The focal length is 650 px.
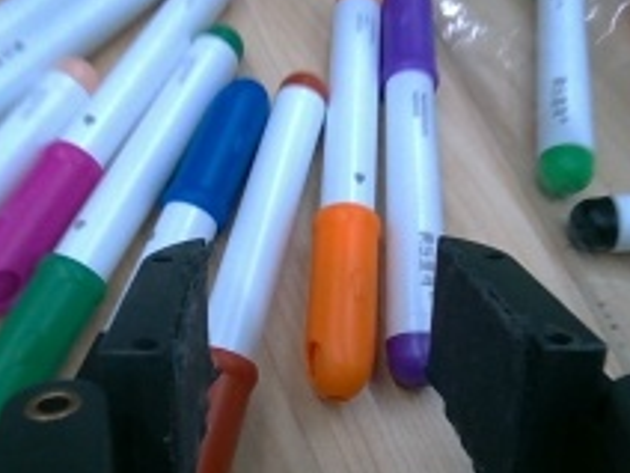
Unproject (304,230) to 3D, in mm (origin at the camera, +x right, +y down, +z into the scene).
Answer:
(-3, -2, 176)

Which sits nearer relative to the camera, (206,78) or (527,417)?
(527,417)

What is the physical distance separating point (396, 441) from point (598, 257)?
0.08m

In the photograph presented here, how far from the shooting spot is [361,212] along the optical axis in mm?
163

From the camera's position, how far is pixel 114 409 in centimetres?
7.0

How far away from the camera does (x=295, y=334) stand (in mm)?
161

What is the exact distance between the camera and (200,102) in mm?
176

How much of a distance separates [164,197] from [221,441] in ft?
0.21

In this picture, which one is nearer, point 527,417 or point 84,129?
point 527,417

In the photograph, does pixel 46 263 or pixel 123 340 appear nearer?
pixel 123 340

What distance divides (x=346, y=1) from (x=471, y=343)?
146mm

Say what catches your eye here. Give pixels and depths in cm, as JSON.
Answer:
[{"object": "orange-capped marker", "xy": [346, 206], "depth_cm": 16.3}]

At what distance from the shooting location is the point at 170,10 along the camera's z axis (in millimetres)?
190

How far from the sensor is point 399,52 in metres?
0.19

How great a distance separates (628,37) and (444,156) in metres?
0.09

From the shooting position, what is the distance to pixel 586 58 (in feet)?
0.67

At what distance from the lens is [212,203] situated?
0.16m

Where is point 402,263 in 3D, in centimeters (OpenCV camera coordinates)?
(2.1, 0.7, 16.1)
